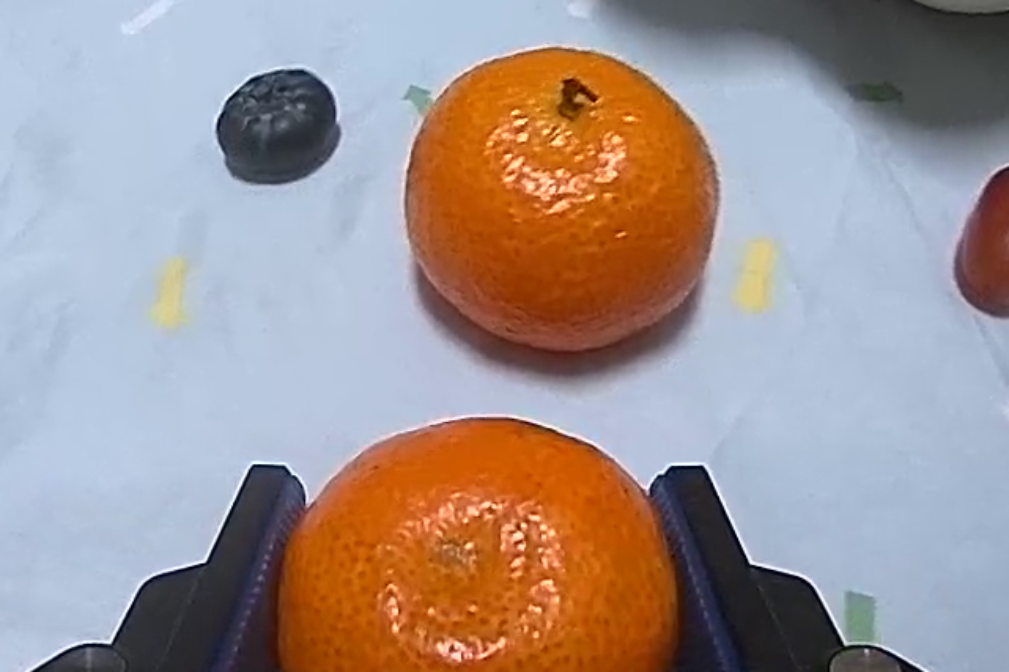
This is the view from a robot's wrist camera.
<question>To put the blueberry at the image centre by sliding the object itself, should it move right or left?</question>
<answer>right</answer>
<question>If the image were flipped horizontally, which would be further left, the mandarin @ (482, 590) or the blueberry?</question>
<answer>the mandarin</answer>
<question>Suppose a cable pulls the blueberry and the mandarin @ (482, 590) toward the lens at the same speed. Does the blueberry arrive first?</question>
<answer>no</answer>
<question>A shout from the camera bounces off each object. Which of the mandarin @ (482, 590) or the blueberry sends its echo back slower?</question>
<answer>the blueberry</answer>
